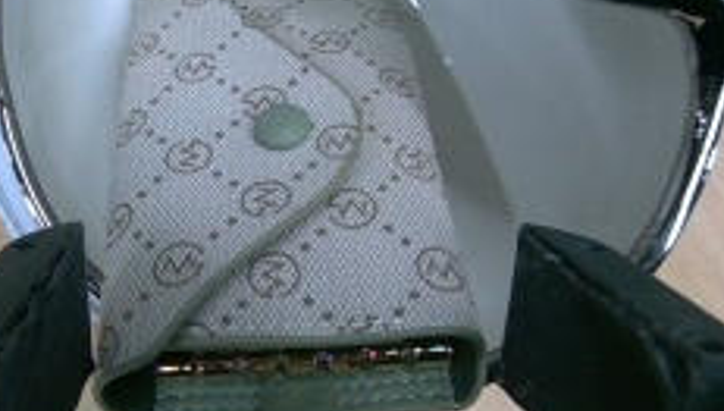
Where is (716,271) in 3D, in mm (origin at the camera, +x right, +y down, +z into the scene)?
(117, 22, 252)

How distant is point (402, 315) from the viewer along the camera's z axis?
3.54 inches

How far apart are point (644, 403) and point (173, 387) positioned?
56mm

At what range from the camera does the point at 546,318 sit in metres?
0.090

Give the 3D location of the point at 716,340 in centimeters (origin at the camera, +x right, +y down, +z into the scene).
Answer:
(3.4, 1.3, 7.3)

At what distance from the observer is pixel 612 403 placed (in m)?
0.079

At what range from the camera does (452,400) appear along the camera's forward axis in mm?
94

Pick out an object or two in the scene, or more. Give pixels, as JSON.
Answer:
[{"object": "beige patterned key wallet", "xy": [280, 211]}]

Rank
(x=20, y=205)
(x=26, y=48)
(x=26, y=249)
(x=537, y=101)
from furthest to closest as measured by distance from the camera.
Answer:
1. (x=20, y=205)
2. (x=537, y=101)
3. (x=26, y=48)
4. (x=26, y=249)

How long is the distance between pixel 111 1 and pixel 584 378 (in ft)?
0.371

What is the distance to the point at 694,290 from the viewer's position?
9.80 inches

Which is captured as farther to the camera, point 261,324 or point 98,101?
point 98,101

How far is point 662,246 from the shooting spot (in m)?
0.121

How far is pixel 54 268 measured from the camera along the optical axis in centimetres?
7.9

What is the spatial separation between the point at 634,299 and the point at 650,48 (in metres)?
0.058

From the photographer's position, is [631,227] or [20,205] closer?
[631,227]

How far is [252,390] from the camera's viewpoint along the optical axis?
0.090 m

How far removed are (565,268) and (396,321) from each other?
21 mm
